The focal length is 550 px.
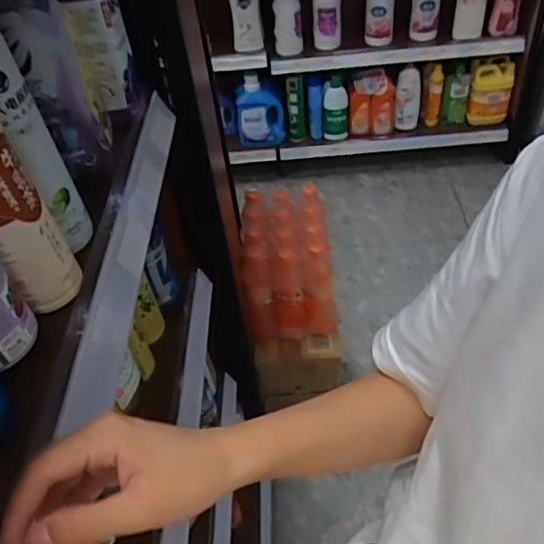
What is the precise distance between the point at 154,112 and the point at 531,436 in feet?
1.879

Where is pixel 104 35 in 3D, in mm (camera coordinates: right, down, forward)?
(-165, -231, 581)

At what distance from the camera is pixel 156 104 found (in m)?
0.698

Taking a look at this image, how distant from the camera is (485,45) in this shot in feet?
6.275

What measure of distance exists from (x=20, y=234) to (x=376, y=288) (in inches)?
67.81

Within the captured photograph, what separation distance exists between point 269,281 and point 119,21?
60.1 cm

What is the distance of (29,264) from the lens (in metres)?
0.416

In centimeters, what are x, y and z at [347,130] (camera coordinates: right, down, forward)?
(29.4, -53.3, 218.1)

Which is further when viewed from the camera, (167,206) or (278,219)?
(278,219)

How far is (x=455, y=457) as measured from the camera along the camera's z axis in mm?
265

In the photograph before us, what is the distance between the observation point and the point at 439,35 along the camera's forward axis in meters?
1.925

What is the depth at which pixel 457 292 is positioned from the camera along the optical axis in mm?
322

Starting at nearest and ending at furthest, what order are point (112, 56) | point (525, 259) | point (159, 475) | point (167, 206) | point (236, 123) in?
point (525, 259) < point (159, 475) < point (112, 56) < point (167, 206) < point (236, 123)

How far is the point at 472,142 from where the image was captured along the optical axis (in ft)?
7.280

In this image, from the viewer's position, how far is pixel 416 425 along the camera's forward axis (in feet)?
1.247

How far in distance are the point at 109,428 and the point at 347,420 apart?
0.154 m

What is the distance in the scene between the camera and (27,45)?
0.458 m

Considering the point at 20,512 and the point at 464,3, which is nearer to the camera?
the point at 20,512

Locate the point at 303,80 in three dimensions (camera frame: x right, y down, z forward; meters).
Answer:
(0.111, -0.661, 2.009)

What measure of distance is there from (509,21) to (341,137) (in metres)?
0.670

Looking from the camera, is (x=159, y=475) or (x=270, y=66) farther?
(x=270, y=66)

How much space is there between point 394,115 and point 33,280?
190.0 centimetres

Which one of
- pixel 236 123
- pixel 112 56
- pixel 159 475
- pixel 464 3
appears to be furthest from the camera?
pixel 236 123
